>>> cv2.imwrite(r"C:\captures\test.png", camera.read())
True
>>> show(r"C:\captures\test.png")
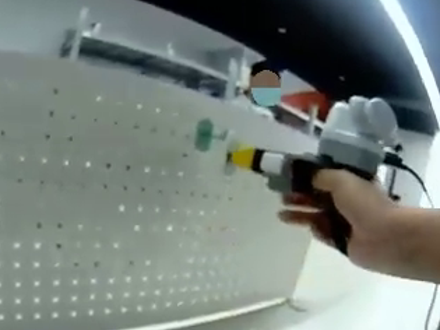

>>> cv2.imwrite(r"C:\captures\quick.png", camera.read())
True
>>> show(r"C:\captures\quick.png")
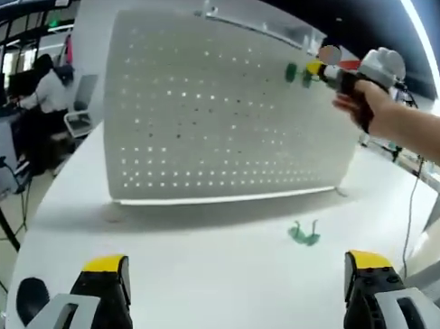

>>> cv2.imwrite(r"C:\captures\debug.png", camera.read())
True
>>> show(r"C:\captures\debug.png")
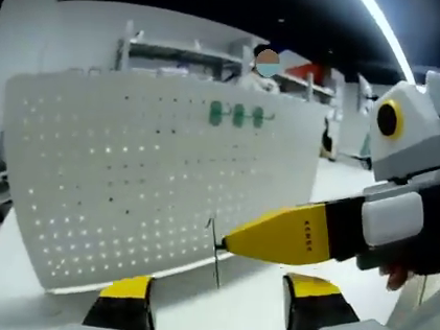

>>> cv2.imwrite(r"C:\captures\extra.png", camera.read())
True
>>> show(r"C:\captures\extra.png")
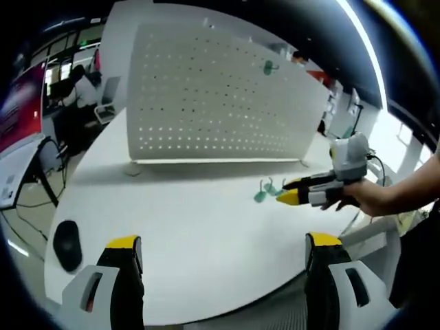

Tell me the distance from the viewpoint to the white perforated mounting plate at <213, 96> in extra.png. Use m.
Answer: I'd estimate 0.33 m.
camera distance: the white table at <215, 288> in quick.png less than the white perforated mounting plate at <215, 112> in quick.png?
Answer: yes
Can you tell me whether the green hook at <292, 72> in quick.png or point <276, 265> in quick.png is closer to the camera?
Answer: It's point <276, 265> in quick.png.
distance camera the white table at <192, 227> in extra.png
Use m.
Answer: About 0.25 m from the camera.
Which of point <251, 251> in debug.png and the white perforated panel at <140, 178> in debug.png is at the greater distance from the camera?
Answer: The white perforated panel at <140, 178> in debug.png, I'd say.
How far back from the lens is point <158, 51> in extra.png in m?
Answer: It's 0.22 m away.
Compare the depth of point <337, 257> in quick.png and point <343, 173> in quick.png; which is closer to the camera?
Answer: Point <337, 257> in quick.png, I think.
